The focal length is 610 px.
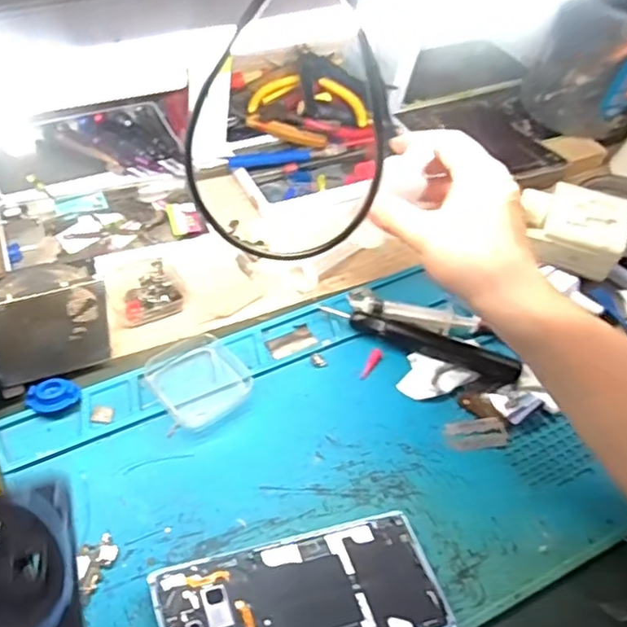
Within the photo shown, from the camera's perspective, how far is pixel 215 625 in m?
0.320

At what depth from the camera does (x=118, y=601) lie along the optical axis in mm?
323

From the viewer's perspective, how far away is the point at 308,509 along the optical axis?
388 mm

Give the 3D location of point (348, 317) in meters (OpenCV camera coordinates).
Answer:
(0.023, 0.006, 0.493)

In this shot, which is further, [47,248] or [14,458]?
[47,248]

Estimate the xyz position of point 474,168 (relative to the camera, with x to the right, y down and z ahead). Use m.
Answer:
(0.097, -0.090, 0.436)

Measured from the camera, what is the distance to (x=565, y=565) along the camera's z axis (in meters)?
0.397

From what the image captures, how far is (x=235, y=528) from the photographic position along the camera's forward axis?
0.370 m

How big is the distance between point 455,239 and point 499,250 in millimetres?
29

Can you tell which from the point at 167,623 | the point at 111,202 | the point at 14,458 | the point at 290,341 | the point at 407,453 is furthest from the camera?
the point at 111,202

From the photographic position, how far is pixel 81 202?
0.545m

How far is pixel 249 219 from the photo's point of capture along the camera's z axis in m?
0.570

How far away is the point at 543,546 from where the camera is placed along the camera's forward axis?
403mm

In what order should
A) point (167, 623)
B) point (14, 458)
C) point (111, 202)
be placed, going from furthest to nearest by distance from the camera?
1. point (111, 202)
2. point (14, 458)
3. point (167, 623)

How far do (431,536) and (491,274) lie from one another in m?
0.166

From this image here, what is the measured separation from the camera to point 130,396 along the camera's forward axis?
0.414 m

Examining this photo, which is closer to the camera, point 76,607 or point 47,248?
point 76,607

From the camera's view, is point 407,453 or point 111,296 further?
point 111,296

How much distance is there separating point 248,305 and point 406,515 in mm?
208

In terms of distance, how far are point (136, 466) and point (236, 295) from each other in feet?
0.578

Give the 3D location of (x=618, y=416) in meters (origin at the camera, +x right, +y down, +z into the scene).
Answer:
(0.168, 0.062, 0.386)

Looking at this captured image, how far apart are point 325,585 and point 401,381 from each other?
0.171 meters

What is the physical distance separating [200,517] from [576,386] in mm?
239
